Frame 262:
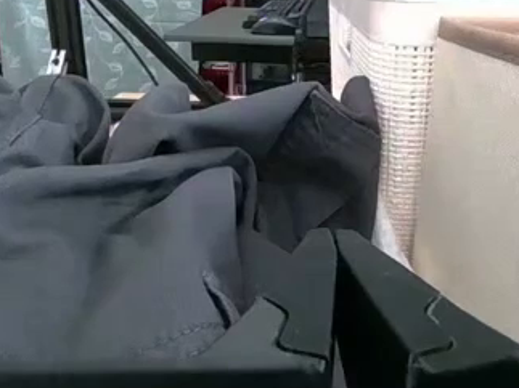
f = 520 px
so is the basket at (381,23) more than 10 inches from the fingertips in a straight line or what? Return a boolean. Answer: false
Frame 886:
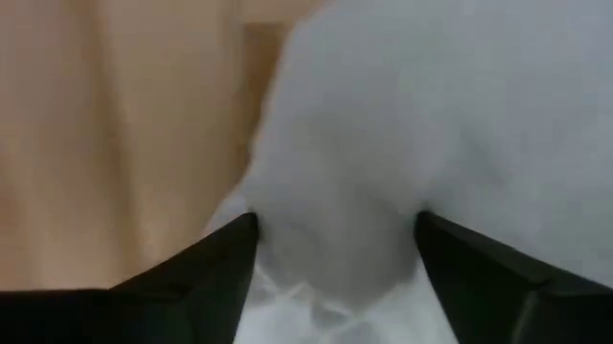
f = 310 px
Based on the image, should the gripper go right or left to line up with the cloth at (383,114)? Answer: right
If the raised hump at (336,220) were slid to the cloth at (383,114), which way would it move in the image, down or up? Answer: up
